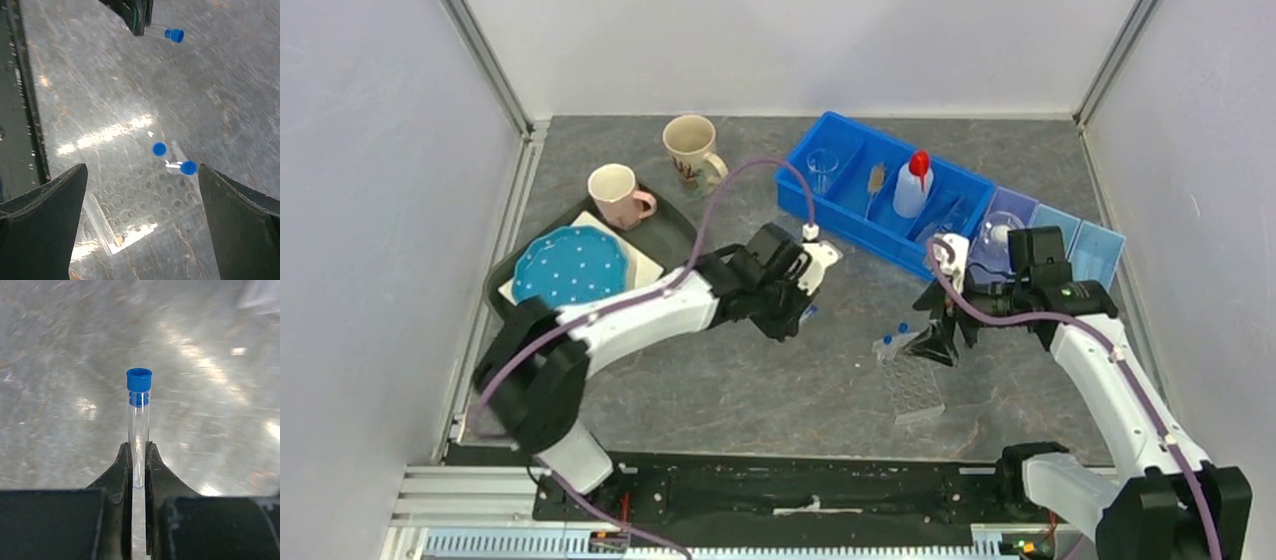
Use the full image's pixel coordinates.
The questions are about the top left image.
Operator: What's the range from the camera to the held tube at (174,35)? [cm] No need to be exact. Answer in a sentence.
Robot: The depth is 24 centimeters.
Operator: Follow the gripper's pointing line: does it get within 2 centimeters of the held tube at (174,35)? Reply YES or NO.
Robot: NO.
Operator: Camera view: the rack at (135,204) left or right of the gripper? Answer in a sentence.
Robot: I'm going with left.
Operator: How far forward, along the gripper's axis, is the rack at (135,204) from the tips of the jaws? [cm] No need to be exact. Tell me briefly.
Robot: 5 centimeters from the fingertips.
